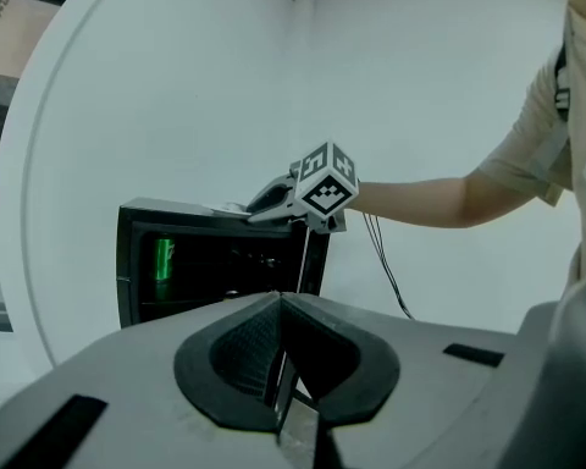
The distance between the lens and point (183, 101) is 48.0 cm.
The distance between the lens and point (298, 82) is 78.8 cm.
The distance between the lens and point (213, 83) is 53.9 cm.
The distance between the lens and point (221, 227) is 30.7 cm.
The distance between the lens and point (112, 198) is 39.8 cm.
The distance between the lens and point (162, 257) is 35.4 cm.
